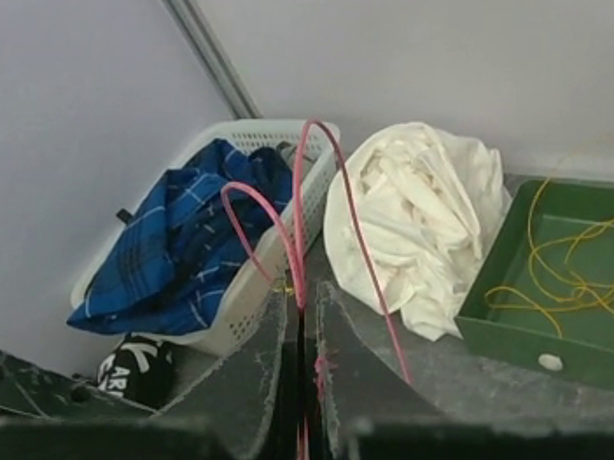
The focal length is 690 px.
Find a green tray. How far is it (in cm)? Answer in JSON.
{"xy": [606, 352], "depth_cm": 57.2}
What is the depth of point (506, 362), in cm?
67.2
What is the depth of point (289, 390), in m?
0.091
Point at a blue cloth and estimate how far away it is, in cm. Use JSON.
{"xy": [163, 278], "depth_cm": 70.3}
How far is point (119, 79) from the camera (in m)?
0.914
